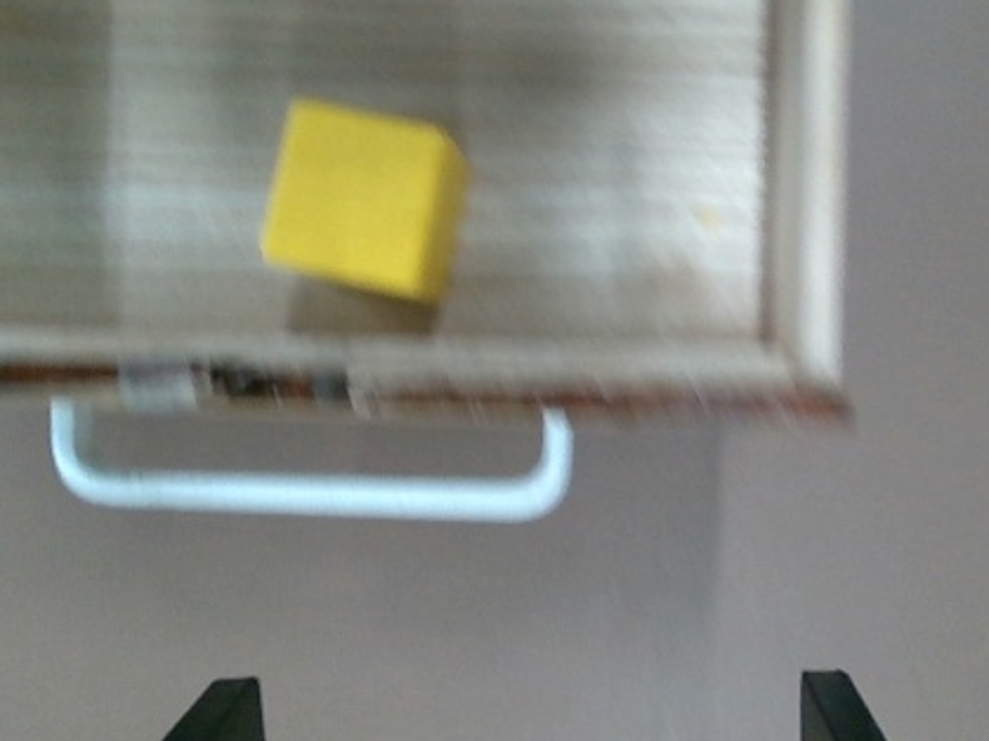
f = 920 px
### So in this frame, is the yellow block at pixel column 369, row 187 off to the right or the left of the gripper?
left

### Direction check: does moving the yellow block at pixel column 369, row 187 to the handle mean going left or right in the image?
right

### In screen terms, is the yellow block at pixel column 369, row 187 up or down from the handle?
up

